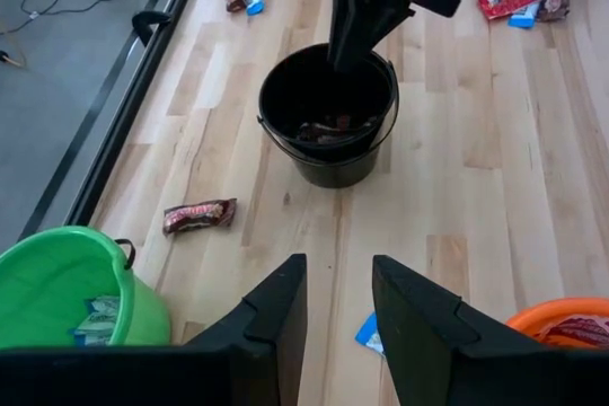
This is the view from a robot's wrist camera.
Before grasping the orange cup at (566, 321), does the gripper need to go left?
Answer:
no
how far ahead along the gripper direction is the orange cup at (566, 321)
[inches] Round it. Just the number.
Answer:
4
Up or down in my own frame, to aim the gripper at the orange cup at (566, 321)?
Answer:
down
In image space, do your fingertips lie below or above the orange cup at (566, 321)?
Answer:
above
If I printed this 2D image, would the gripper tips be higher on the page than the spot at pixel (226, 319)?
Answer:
yes
